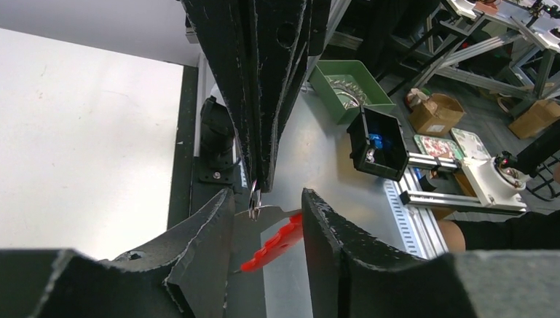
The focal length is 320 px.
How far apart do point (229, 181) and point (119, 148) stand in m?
0.216

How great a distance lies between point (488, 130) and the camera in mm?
3233

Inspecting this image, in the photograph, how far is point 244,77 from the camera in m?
0.136

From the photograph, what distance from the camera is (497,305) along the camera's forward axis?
3.0 cm

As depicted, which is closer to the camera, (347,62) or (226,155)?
(226,155)

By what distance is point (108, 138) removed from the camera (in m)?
0.591

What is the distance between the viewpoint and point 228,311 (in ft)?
1.594

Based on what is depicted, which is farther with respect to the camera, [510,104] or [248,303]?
[510,104]

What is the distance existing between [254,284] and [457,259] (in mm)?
534

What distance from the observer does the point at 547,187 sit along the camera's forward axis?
2.939 metres

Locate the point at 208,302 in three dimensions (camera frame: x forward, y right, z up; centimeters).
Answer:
(8.6, -2.0, -3.9)

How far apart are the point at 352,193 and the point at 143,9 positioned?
25.48 inches

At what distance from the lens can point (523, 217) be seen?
92.0 centimetres

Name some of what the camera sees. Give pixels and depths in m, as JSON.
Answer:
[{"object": "black box", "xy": [378, 144], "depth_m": 0.867}, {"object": "green bin", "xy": [328, 95], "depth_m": 0.874}]

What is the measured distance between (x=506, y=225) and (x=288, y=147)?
0.718 meters

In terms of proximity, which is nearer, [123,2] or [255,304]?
[255,304]

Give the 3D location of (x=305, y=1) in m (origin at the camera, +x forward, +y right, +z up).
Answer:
(0.119, 0.010, 0.059)

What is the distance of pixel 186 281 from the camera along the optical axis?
0.064 metres
